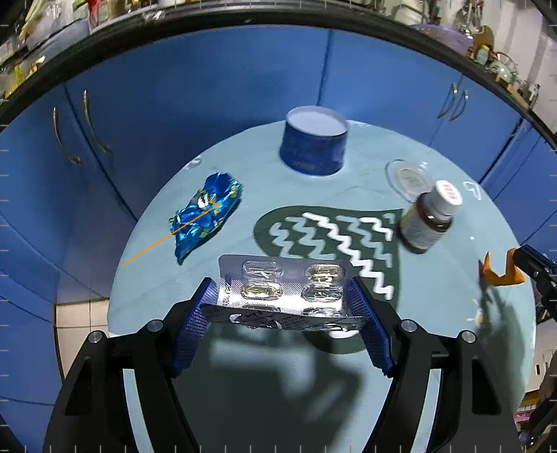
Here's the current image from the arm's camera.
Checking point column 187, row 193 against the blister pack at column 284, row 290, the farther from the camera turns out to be point column 187, row 193.
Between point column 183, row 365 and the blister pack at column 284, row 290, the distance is 6.2 cm.
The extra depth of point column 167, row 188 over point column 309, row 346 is 8.2 cm.
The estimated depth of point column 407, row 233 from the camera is 19.1 cm.
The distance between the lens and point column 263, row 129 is 30.0 cm.
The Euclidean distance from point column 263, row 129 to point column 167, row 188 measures 15.8 cm.
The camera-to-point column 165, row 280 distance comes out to 16.8 cm.
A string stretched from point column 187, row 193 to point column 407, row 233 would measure 22.7 cm.
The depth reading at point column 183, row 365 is 6.4 cm.
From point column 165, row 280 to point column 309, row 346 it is 12.7 cm.
